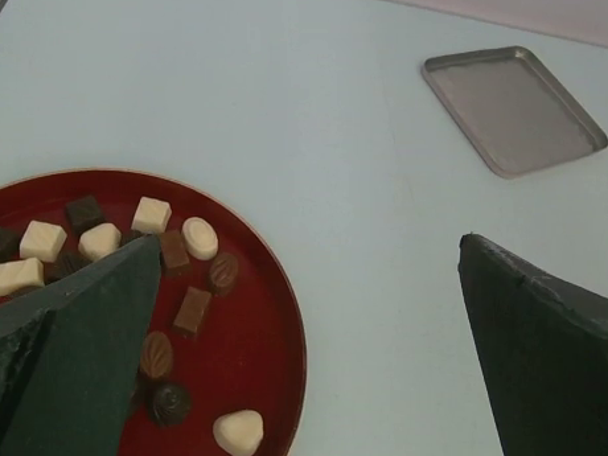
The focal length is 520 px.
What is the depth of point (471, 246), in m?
0.14
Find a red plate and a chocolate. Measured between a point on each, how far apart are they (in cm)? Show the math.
Red plate: pixel (246, 360), depth: about 38.7 cm
Chocolate: pixel (222, 276), depth: about 40.9 cm
Difference in the image plane: about 6.3 cm
Depth difference = 40.9 - 38.7 = 2.2 cm
Straight-line distance = sqrt(difference in the image plane^2 + depth difference^2) = sqrt(6.3^2 + 2.2^2) = 6.7 cm
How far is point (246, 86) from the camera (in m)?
0.56
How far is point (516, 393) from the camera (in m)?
0.11
